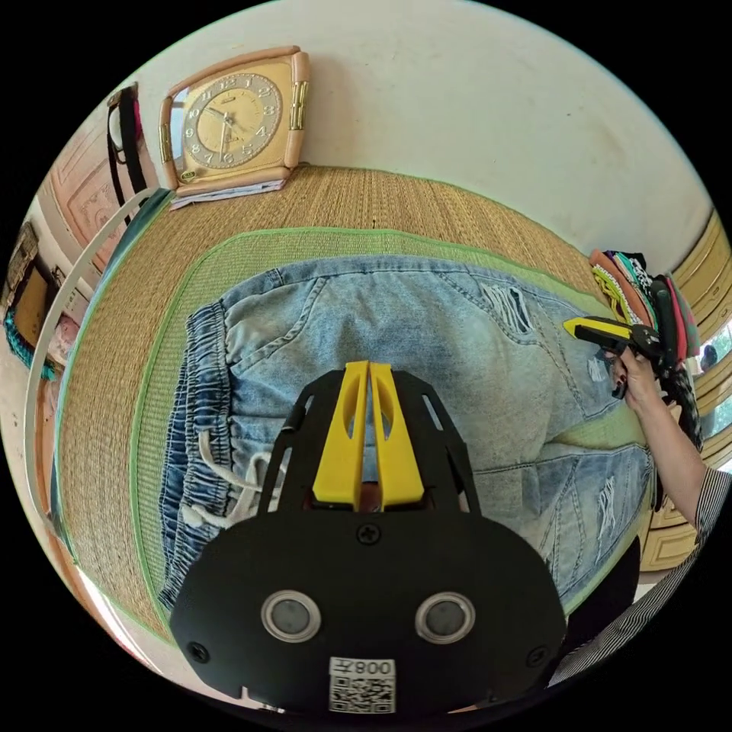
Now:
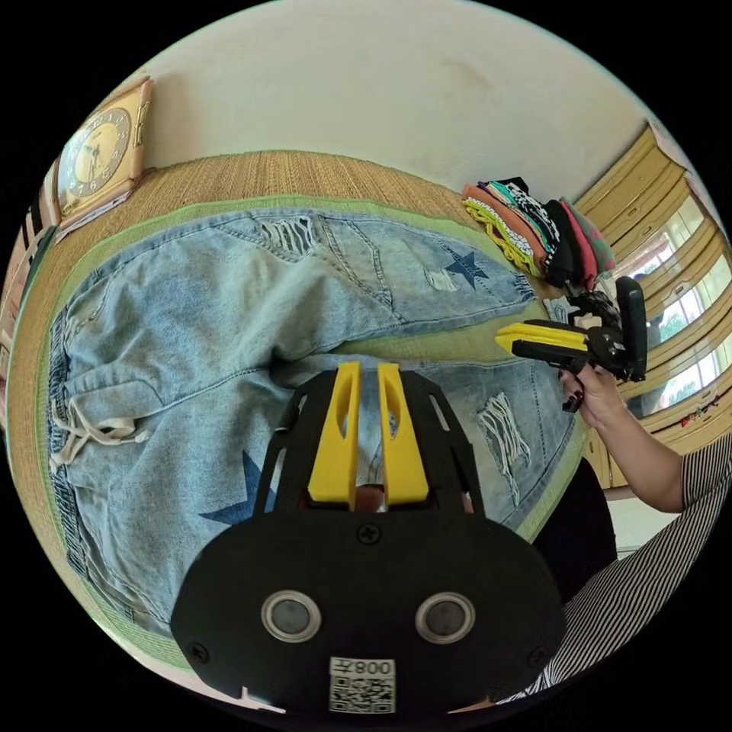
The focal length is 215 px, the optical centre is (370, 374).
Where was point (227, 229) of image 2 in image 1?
[451, 281]
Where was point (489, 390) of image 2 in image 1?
[607, 474]
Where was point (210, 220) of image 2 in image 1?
[430, 263]
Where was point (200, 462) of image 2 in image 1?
hidden
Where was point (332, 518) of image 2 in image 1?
on the gripper
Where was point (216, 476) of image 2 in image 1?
hidden
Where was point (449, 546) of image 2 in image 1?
on the gripper
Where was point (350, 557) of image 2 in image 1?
on the gripper
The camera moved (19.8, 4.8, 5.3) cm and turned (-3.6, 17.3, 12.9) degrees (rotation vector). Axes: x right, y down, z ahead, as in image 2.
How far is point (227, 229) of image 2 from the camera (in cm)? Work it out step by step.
In image 1: (451, 281)
Lens distortion: too large to triangulate
Depth ≈ 22.3 cm
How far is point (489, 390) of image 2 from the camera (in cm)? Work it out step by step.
In image 1: (607, 474)
Lens distortion: too large to triangulate
Depth ≈ 28.5 cm
